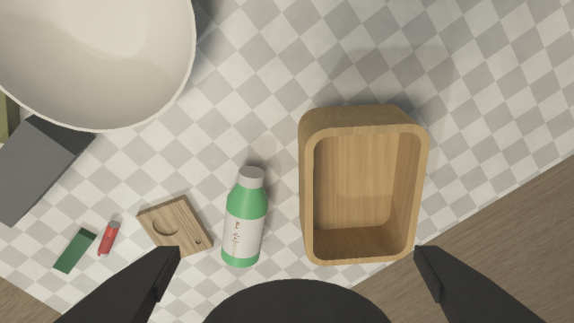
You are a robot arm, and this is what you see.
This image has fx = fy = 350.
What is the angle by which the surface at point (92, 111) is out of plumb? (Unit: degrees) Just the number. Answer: 28
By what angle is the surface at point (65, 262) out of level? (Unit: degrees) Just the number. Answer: 0
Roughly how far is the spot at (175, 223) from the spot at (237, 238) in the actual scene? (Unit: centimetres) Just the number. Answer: 9.0
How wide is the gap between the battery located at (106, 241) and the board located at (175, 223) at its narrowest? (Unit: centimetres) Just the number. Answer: 2.7
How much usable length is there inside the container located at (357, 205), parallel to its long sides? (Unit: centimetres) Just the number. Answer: 15.4
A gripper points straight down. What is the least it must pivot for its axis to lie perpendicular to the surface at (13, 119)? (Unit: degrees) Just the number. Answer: 90
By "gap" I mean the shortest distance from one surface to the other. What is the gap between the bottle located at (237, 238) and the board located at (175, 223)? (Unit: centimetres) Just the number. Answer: 1.4
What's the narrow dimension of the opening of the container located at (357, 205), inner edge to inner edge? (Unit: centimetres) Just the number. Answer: 10.8
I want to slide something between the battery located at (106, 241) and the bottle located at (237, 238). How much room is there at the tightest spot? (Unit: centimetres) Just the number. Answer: 12.7
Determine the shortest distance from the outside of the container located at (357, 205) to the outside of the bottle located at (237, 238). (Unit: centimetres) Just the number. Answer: 3.8
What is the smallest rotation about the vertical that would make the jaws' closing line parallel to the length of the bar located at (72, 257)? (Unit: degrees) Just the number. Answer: 49
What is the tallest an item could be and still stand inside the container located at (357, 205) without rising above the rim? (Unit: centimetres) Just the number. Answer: 5.8
